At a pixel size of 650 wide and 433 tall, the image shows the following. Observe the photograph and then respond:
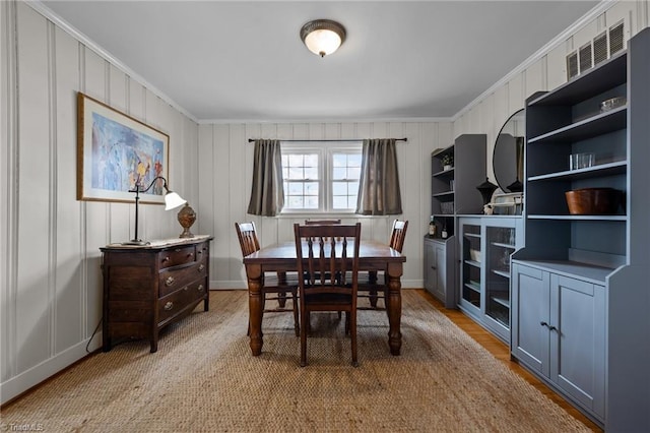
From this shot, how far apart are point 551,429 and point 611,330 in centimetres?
58

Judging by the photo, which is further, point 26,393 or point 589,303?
point 26,393

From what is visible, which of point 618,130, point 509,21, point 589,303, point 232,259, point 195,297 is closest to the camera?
point 589,303

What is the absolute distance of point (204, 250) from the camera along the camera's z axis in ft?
10.4

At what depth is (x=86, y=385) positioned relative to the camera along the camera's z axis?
1.83 metres

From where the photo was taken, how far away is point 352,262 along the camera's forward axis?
2061 millimetres

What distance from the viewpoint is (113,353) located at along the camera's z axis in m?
2.26

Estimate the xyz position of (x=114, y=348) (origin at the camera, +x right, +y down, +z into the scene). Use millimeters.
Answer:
(-1723, 1075, 2342)

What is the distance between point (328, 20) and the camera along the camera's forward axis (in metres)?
2.03

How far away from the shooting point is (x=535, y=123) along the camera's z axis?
2.00 meters

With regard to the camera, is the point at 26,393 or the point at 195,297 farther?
the point at 195,297

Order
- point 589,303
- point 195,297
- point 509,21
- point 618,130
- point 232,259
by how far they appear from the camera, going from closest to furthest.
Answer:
1. point 589,303
2. point 618,130
3. point 509,21
4. point 195,297
5. point 232,259

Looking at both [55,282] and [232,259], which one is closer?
[55,282]

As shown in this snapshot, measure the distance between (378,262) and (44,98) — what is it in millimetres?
2528

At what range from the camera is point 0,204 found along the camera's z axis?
63.9 inches

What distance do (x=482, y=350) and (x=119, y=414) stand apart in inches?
97.5

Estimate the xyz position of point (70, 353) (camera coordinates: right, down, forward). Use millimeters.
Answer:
(-1839, 987, 2070)

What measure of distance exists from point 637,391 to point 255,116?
426 cm

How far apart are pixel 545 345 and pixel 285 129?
373 centimetres

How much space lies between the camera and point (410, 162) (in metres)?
4.16

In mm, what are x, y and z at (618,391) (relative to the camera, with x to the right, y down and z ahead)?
(1364, 816, 1334)

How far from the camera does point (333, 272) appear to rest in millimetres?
2016

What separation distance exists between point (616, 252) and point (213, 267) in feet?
13.9
